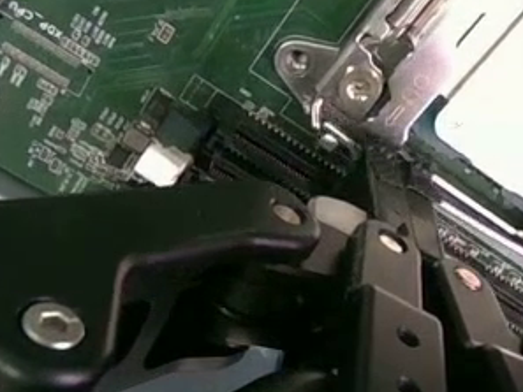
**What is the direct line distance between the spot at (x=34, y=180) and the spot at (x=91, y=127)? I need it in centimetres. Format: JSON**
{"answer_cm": 2.1}

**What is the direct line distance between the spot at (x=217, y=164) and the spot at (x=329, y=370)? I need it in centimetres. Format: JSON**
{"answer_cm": 7.4}

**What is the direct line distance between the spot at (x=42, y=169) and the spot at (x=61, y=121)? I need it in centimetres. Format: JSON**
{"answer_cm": 1.4}

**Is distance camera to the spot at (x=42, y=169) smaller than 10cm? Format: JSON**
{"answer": false}

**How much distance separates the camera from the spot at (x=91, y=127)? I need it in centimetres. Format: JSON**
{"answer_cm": 16.0}

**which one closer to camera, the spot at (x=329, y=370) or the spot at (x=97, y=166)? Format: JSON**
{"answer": "spot at (x=329, y=370)"}

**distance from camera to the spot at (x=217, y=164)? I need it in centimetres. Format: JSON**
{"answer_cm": 15.5}

